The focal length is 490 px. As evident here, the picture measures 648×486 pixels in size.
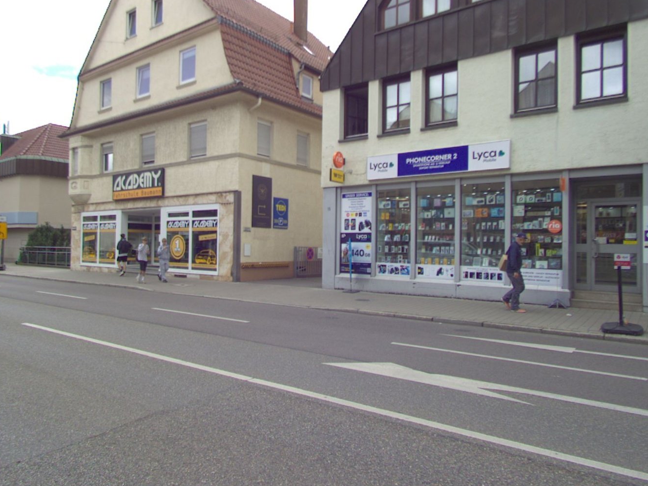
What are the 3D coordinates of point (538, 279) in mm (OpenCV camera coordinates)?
(5133, 845, 12506)

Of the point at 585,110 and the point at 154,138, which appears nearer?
the point at 585,110

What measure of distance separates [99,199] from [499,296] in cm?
1954

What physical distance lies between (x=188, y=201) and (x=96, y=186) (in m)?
7.34

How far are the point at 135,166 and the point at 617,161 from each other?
18.3 meters

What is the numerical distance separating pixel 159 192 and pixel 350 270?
984 centimetres

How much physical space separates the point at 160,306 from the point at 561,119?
34.3 ft

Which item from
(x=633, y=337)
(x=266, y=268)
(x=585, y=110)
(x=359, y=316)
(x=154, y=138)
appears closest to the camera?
(x=633, y=337)

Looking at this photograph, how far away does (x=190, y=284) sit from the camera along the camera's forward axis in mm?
18279

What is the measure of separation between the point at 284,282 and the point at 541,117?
10.8 metres

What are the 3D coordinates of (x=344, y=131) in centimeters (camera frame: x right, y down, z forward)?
(62, -349, 1574)

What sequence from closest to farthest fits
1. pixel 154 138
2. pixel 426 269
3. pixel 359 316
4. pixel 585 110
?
1. pixel 359 316
2. pixel 585 110
3. pixel 426 269
4. pixel 154 138

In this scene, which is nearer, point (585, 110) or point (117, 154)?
point (585, 110)

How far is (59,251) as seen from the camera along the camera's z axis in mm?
32694

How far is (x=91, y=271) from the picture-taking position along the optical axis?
23815 mm

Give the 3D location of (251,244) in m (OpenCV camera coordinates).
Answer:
(-2.82, 0.05, 18.65)

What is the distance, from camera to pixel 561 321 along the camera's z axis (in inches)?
402

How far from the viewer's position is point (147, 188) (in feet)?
68.6

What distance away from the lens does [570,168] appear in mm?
12064

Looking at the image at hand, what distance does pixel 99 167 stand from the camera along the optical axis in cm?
2358

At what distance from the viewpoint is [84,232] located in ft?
79.5

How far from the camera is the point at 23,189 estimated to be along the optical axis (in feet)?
118
